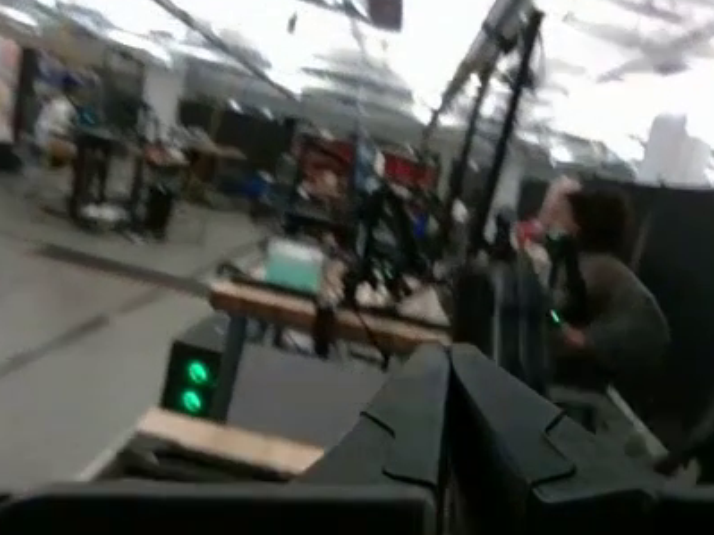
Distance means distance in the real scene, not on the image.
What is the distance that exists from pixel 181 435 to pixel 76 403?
205.8 cm

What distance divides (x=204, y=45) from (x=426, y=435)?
5.934 m

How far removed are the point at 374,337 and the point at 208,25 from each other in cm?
459.3

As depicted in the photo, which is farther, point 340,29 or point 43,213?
point 43,213

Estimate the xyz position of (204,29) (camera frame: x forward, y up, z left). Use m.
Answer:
(5.399, 2.172, 1.379)

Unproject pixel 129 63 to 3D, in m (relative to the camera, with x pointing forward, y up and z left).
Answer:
(5.540, 1.896, 2.102)

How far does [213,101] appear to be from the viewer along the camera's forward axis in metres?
5.575

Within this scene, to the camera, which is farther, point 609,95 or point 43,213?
point 43,213

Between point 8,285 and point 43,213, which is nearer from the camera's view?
point 8,285

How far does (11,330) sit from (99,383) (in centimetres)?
76.0

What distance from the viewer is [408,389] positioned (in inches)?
3.20

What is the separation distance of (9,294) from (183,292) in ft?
3.787

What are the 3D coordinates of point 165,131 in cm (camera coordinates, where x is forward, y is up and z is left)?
(565.8, 129.3, 181.1)

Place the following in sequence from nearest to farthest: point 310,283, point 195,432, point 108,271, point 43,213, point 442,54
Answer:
point 195,432 < point 310,283 < point 108,271 < point 442,54 < point 43,213

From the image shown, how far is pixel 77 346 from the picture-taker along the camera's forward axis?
10.467ft

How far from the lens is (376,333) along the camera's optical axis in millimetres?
1728

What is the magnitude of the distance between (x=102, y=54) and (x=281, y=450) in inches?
222.20

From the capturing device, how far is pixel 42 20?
5.500m

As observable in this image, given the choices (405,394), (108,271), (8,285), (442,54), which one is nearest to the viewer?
(405,394)

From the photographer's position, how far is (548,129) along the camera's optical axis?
16.276 feet

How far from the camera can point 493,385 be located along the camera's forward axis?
0.082 m

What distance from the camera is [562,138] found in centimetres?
495.8

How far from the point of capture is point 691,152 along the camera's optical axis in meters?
4.613
